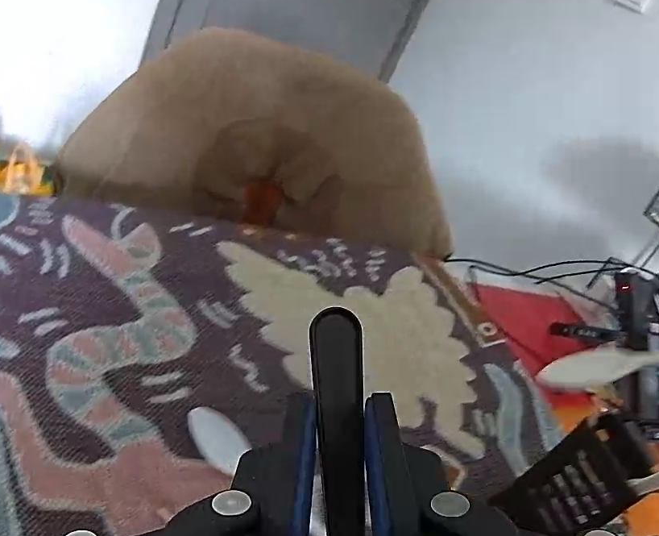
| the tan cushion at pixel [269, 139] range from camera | 69.0 cm |
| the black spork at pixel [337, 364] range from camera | 11.0 cm |
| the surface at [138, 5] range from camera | 133.9 cm |
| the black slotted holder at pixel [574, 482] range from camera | 29.9 cm |
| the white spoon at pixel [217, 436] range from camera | 30.8 cm |
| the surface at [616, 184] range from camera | 94.5 cm |
